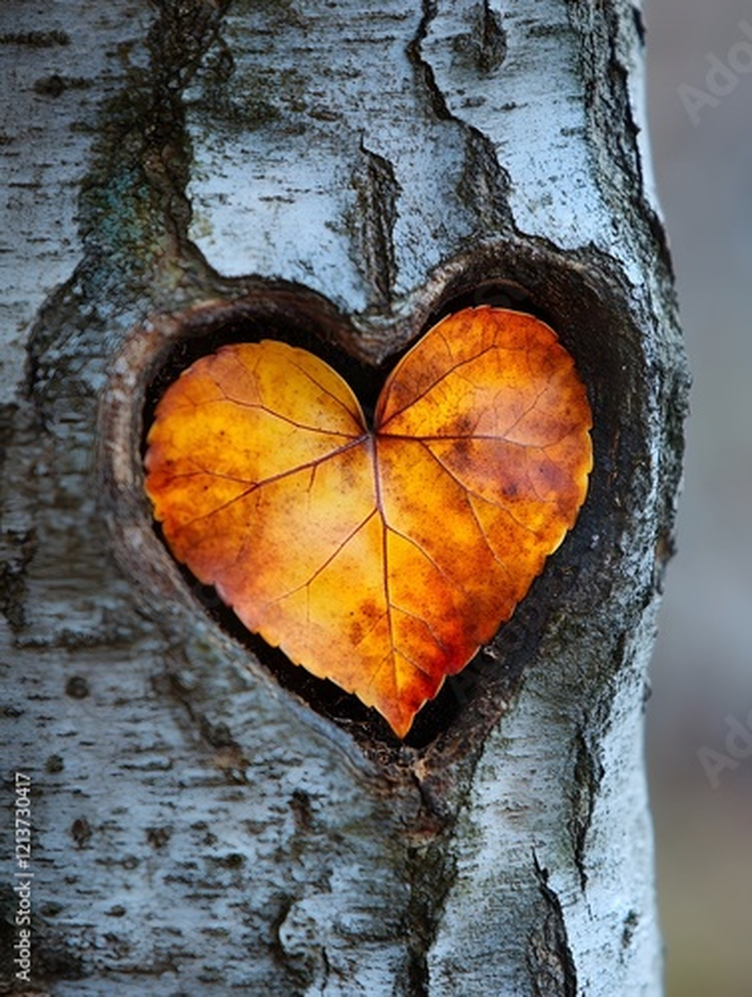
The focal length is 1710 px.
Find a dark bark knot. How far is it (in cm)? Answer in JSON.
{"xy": [366, 373], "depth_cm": 30.4}
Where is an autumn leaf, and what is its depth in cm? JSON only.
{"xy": [377, 495], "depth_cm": 30.3}
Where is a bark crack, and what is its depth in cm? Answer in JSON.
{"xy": [377, 224], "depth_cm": 29.1}
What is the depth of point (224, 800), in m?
0.291
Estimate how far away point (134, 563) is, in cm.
28.4
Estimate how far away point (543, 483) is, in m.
0.309
